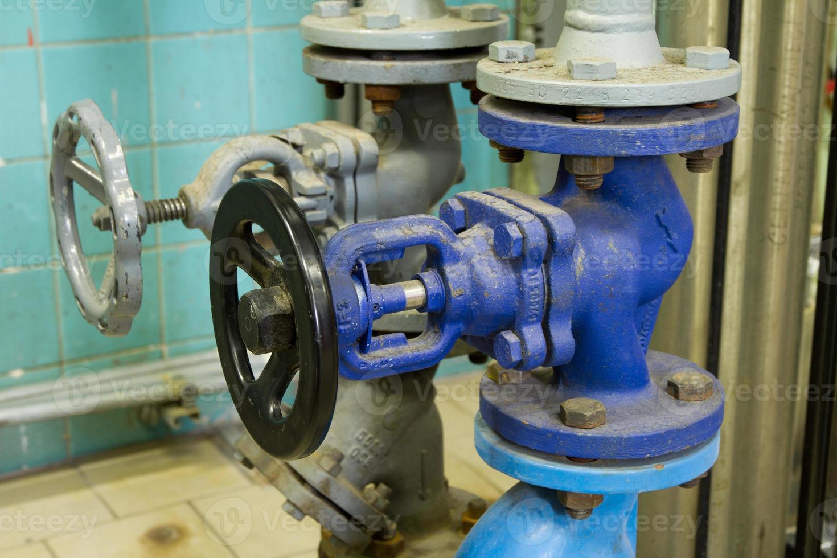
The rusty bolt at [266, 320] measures 37 millimeters across.
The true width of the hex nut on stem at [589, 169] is 20 millimeters.
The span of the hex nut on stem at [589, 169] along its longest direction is 29 millimeters.
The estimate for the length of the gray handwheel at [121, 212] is 163 millimeters.
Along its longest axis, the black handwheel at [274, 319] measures 161 millimeters.
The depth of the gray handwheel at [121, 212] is 1062 millimeters.
